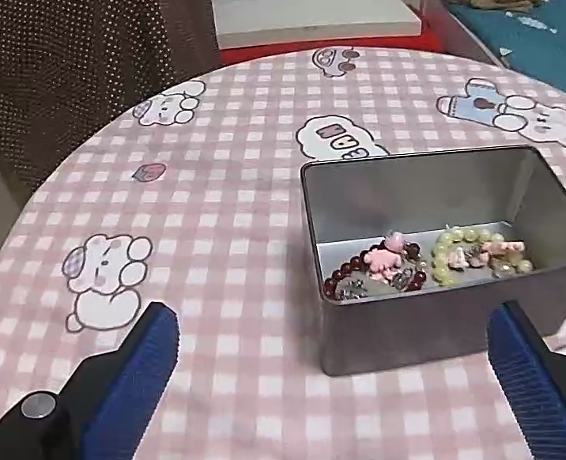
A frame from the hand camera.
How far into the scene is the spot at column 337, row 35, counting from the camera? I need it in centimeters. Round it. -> about 134 centimeters
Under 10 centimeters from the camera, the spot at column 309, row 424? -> nope
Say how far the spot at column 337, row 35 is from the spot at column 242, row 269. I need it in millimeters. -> about 1202 millimeters
